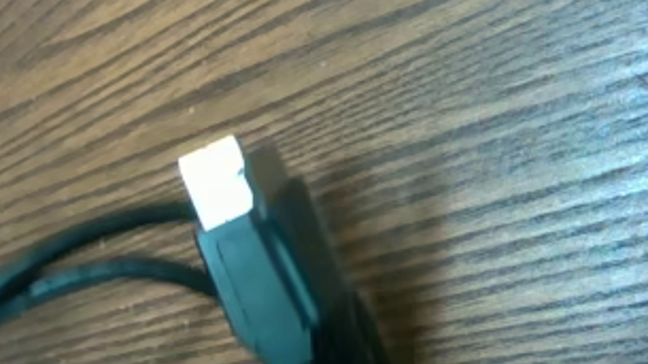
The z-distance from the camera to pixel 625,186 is 12 cm.
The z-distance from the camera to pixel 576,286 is 13 cm.
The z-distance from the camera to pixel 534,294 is 13 cm.
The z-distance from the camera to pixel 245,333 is 12 cm.
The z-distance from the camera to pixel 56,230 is 21 cm.
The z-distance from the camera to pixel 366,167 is 15 cm.
